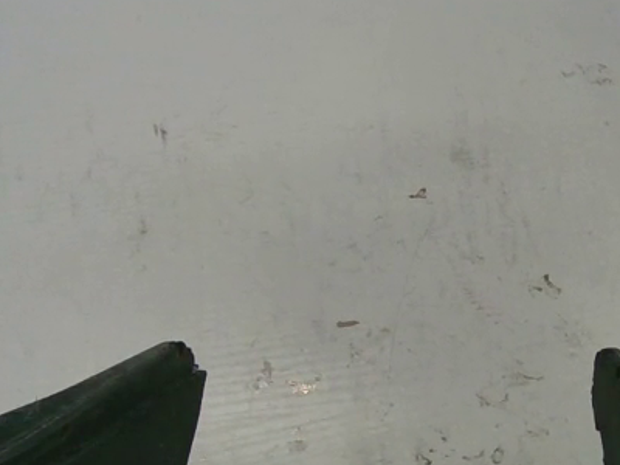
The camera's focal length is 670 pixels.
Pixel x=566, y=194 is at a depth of 41.3 centimetres.
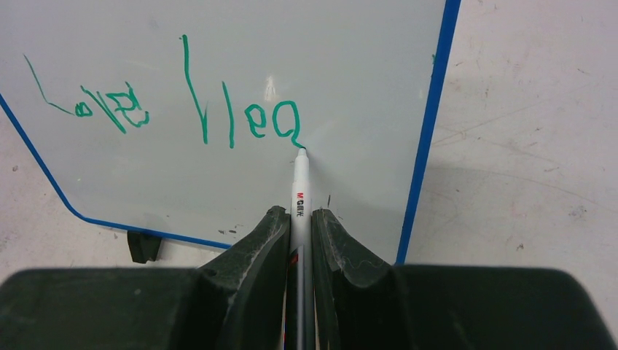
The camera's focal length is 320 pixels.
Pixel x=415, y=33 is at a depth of 13.5 centimetres.
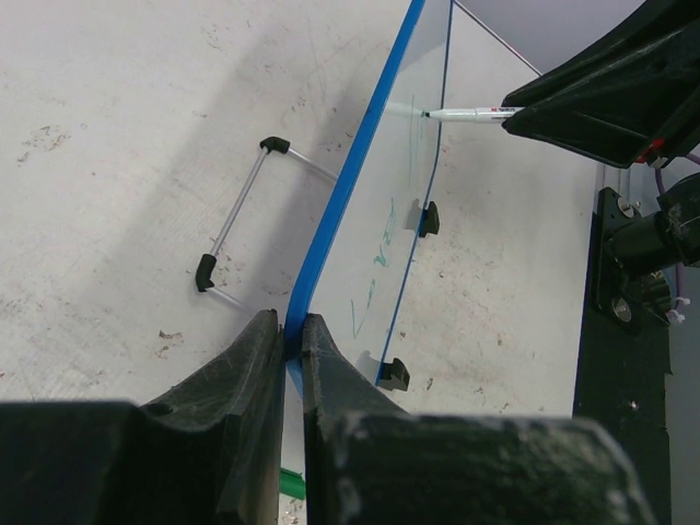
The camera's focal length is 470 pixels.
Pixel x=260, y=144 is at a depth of 39.2 centimetres.
